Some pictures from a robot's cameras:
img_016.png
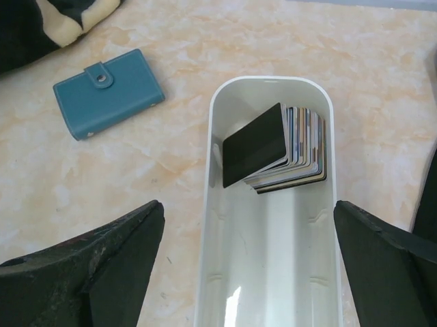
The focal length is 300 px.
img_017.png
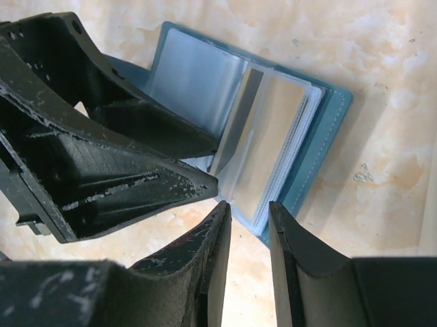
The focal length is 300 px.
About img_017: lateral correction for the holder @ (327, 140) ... Right 4.6 cm.
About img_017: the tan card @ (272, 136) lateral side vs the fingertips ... Right.
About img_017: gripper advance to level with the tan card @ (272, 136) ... 5.5 cm.
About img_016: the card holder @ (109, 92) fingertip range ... 25.5 cm.
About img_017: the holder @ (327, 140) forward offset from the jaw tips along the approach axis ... 4.6 cm.
